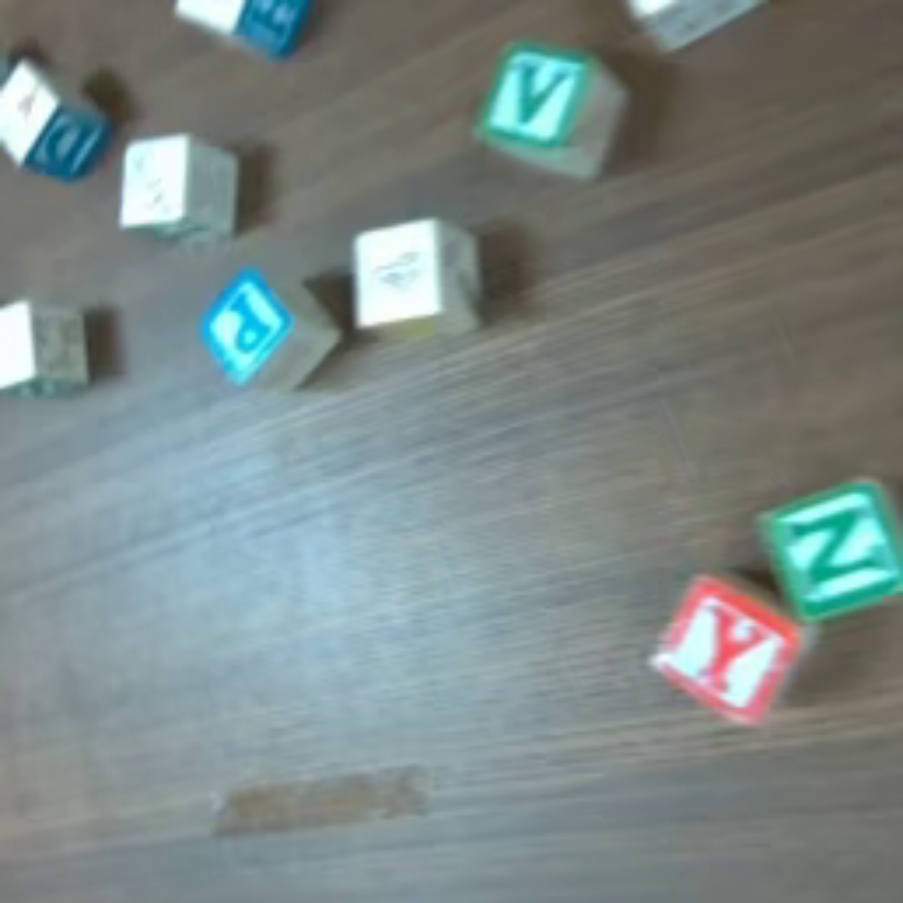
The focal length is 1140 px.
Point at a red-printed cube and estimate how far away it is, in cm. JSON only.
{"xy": [733, 649], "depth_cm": 30.0}
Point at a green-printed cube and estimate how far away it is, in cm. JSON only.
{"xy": [554, 110], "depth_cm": 33.5}
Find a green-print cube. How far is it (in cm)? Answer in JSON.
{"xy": [841, 551], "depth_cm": 28.8}
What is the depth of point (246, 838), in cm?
41.1
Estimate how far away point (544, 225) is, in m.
0.367
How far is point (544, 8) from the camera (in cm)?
37.1
